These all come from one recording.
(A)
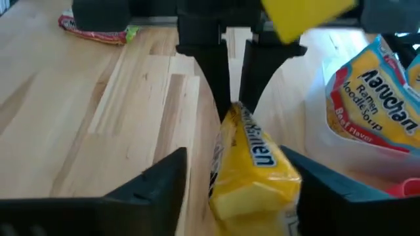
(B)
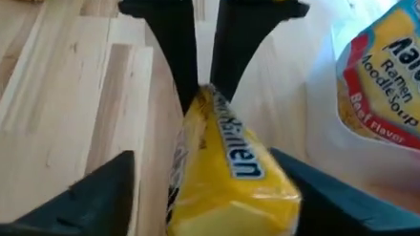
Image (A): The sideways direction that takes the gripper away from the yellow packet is left.
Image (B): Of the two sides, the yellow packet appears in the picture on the right.
